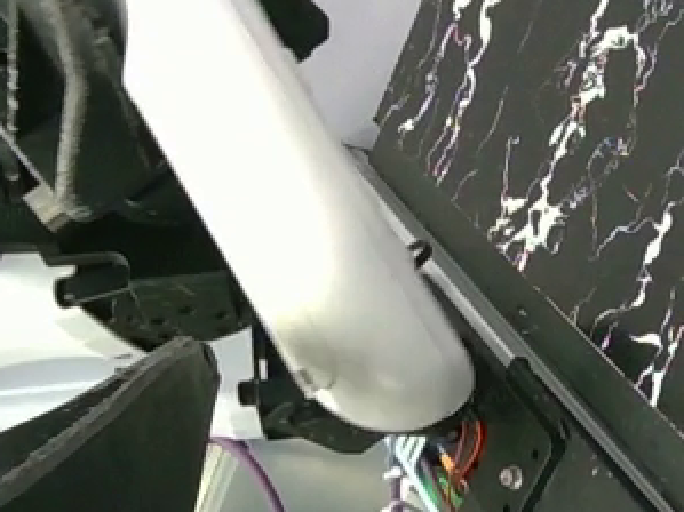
1. What is the distance between the camera and the spot at pixel (x=138, y=92) in centimeters?
approx. 16.1 centimeters
2. Need the farther of the spot at pixel (x=552, y=307) and the spot at pixel (x=412, y=236) from the camera.
the spot at pixel (x=412, y=236)
3. Let me know the depth of the spot at pixel (x=275, y=88). In centimeters, please.
approx. 14.5 centimeters
4. From the camera's point of view, is the spot at pixel (x=495, y=200) more than 39 centimeters away?
yes
5. How far do you reckon the spot at pixel (x=275, y=88) is from the spot at pixel (x=495, y=200) in centimeters?
approx. 45.3 centimeters
